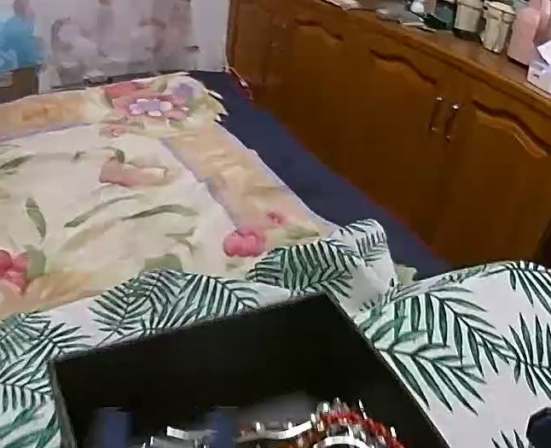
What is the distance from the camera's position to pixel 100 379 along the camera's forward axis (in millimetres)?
188

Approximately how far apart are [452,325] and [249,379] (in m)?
0.160

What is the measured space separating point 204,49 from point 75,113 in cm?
111.9

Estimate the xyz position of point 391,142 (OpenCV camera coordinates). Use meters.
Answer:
(0.359, -0.251, 1.580)

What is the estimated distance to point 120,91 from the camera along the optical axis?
129.2 cm

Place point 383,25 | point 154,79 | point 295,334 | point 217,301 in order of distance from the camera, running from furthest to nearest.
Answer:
point 383,25 > point 154,79 > point 217,301 > point 295,334

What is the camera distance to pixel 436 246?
1508 millimetres

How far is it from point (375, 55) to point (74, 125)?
3.038 ft

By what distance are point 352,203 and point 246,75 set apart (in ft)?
4.248

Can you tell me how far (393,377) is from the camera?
20.5 cm

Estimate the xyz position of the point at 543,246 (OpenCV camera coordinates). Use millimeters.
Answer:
(689, 34, 1215)

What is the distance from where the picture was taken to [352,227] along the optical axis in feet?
2.838

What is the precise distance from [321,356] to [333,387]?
16 millimetres

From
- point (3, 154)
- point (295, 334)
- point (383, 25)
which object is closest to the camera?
point (295, 334)

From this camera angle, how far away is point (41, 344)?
549 millimetres

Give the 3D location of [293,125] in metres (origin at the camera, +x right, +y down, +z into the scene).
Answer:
(0.076, -0.373, 1.970)

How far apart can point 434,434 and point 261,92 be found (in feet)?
6.585

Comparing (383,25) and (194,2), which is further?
(194,2)

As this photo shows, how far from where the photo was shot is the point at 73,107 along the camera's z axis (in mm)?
1183

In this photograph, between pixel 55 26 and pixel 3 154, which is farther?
pixel 55 26

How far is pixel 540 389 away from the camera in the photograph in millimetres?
293

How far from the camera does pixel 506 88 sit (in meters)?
1.217

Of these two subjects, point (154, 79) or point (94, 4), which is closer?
point (154, 79)
